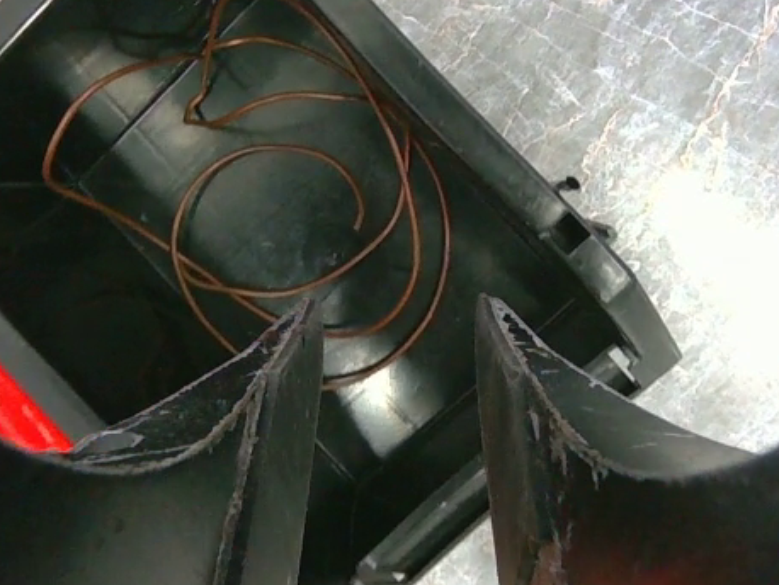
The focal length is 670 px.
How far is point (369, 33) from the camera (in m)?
0.142
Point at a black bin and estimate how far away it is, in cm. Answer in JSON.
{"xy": [68, 296], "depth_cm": 18.2}
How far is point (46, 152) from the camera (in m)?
0.198
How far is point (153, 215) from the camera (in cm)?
22.9
